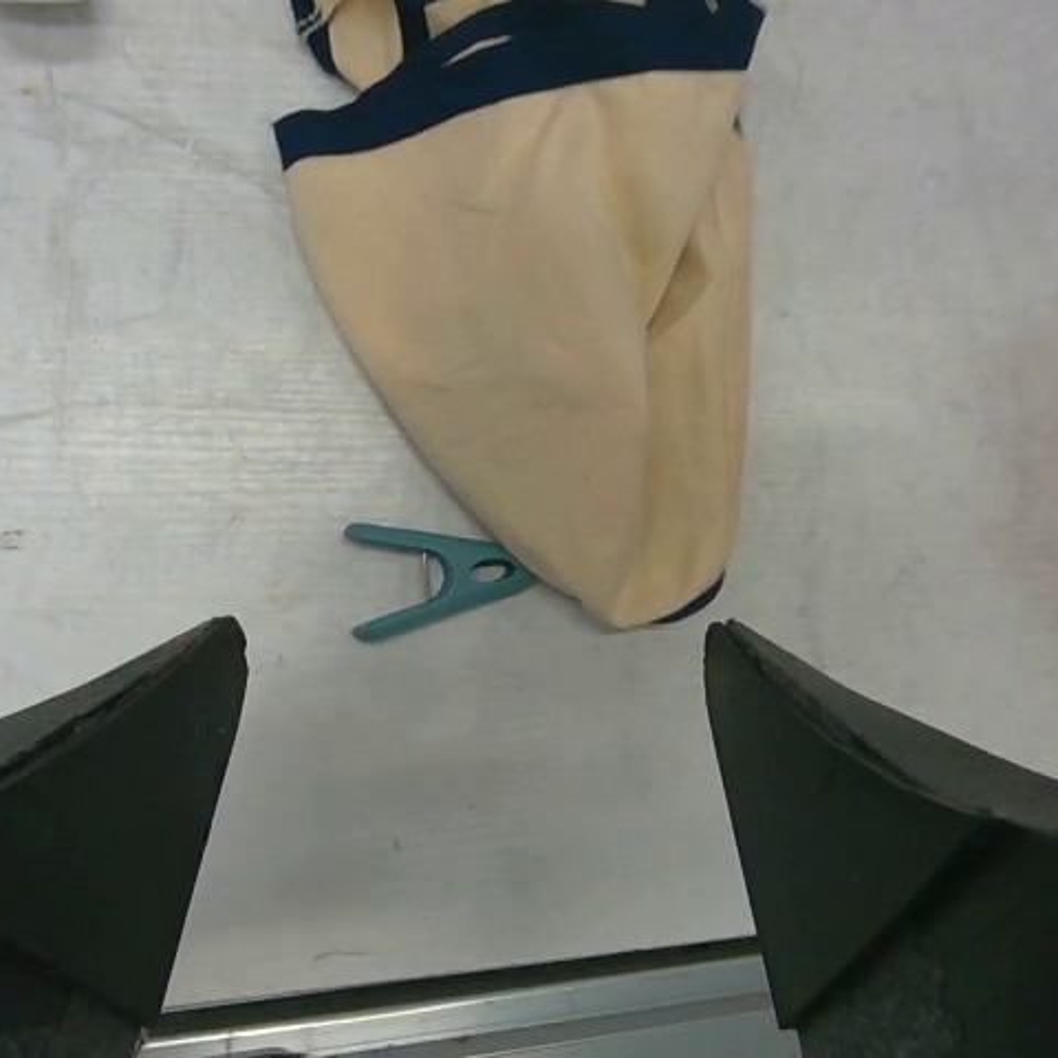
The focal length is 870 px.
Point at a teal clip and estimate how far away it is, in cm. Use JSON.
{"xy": [483, 574], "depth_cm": 26.8}
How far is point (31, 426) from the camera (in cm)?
24.7
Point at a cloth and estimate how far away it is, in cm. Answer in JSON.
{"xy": [523, 210], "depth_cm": 23.5}
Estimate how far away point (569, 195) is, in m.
0.236
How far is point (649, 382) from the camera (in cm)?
25.7
